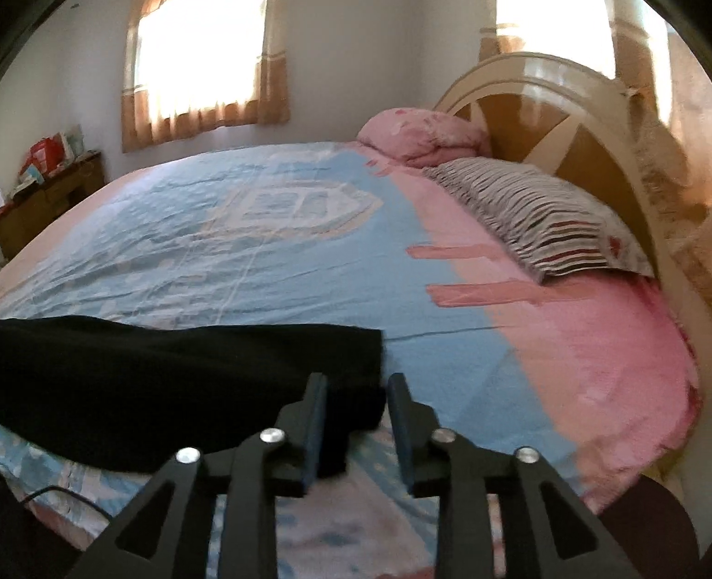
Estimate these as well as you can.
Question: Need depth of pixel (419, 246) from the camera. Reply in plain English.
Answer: I'd say 39.9 centimetres.

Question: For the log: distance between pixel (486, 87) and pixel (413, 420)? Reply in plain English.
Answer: My estimate is 133.3 centimetres.

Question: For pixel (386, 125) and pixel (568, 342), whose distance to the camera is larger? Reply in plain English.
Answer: Pixel (386, 125) is more distant.

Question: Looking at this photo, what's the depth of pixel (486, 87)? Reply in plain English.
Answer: The camera is 88.4 centimetres from pixel (486, 87).

